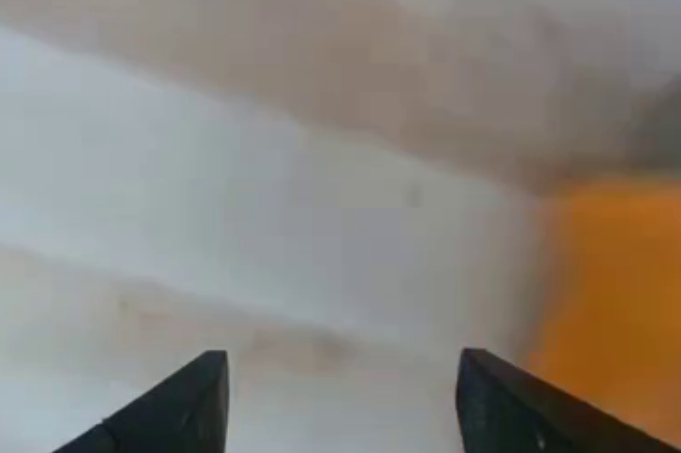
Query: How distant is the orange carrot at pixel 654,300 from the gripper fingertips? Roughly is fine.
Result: That's about 7 cm.
